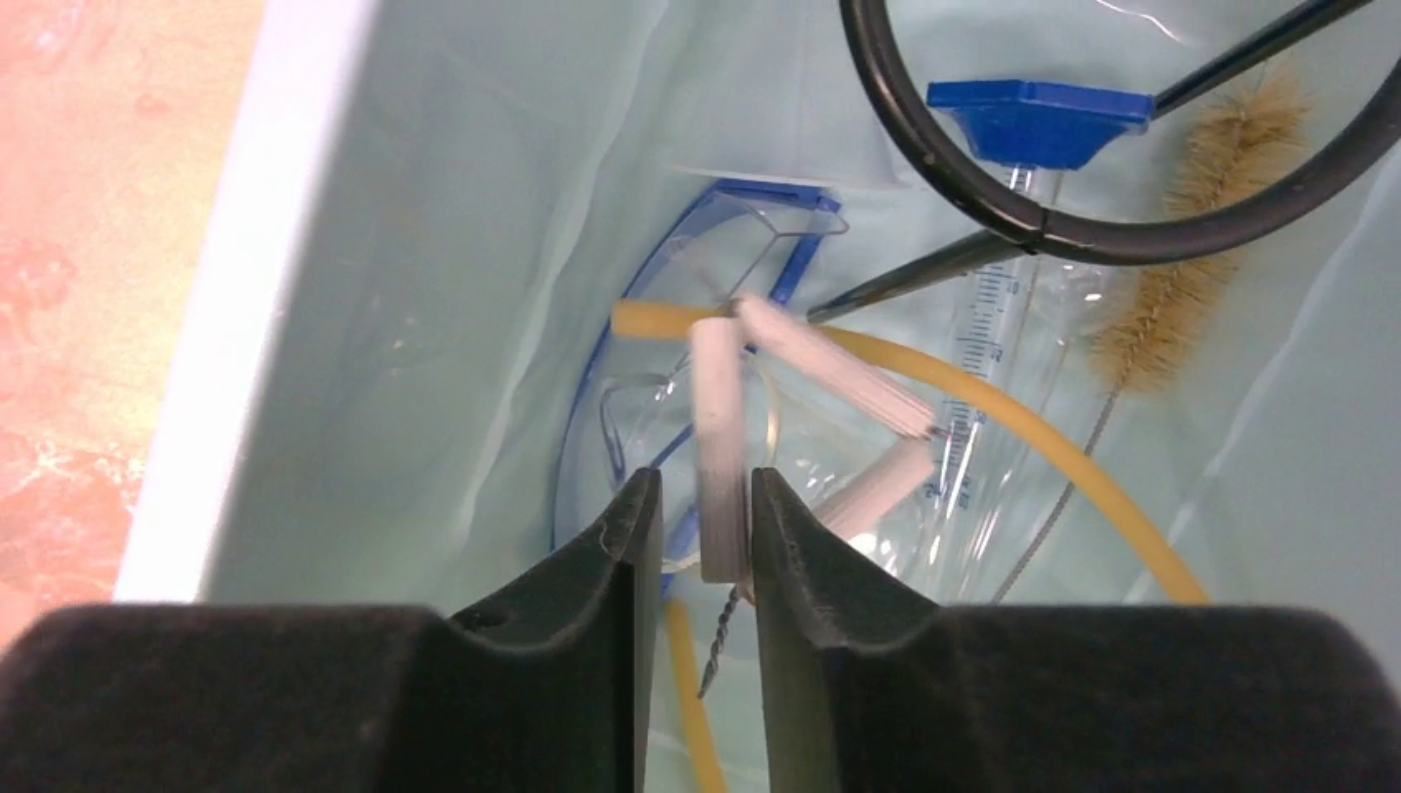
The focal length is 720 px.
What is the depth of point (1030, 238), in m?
0.094
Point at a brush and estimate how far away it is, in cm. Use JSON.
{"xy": [1243, 156], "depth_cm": 19.5}
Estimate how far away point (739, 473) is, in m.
0.138
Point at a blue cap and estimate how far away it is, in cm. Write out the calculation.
Position in the image: (1038, 124)
Opposite edges: (953, 118), (1140, 132)
Span in the image = √((1140 − 953)² + (132 − 118)²) = 188 px
True span ≈ 4.3 cm
Distance from the camera = focal length × true span ÷ span in the image = 720 × 4.3 ÷ 188 = 16.5 cm
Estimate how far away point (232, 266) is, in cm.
7.8
